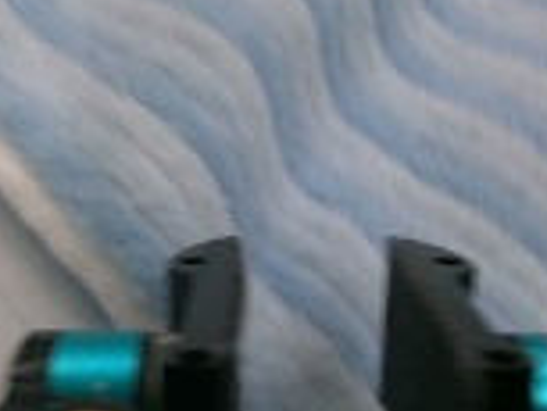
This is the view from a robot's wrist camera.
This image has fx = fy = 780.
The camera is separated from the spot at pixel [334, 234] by 5 inches.
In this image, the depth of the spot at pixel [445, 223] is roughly 5 inches.
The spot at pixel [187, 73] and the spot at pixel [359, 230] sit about 2 inches from each other.
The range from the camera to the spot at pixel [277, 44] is 6 inches.
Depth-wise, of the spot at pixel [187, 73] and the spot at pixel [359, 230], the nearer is the spot at pixel [359, 230].
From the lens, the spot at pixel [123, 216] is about 5 inches away.
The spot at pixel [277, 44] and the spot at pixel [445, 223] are 2 inches apart.
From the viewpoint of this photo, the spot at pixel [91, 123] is 5 inches away.
